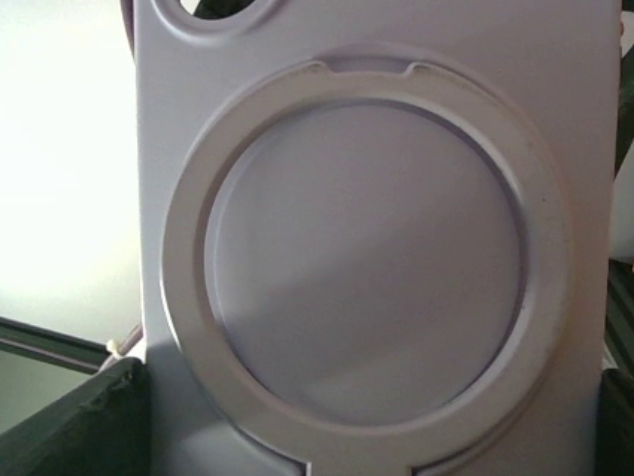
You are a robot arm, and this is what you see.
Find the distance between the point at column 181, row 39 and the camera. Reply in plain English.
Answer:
The distance from the camera to the point at column 181, row 39 is 84 mm.
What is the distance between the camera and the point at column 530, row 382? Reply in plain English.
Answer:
The distance between the lens and the point at column 530, row 382 is 79 mm.
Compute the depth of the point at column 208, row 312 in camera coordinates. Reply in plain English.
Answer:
From the viewpoint of this photo, the point at column 208, row 312 is 86 mm away.
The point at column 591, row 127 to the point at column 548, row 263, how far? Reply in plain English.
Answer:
Straight-line distance, the point at column 591, row 127 to the point at column 548, row 263: 21 mm.
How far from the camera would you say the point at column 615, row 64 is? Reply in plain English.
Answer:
The point at column 615, row 64 is at a depth of 78 mm.
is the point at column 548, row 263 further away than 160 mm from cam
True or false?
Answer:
false
